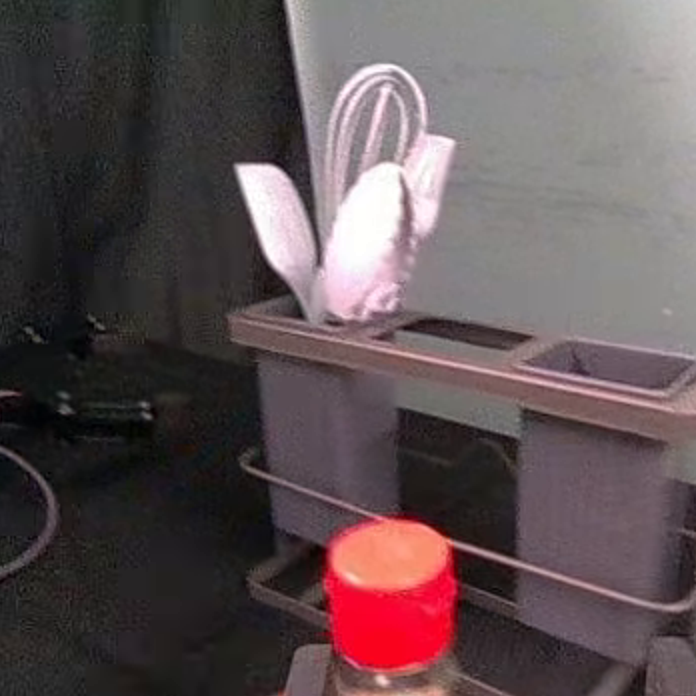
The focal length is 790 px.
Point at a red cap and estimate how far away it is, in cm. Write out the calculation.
Pixel: (391, 571)
Edges: (390, 521), (390, 669)
Size in the image = 669 - 521 = 148 px
Actual size ≈ 3.6 cm
Distance from the camera = focal length · actual size / size in the image = 790 · 3.6 / 148 = 19.2 cm
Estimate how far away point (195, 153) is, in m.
0.982
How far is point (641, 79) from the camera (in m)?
0.797
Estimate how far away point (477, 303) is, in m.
0.993
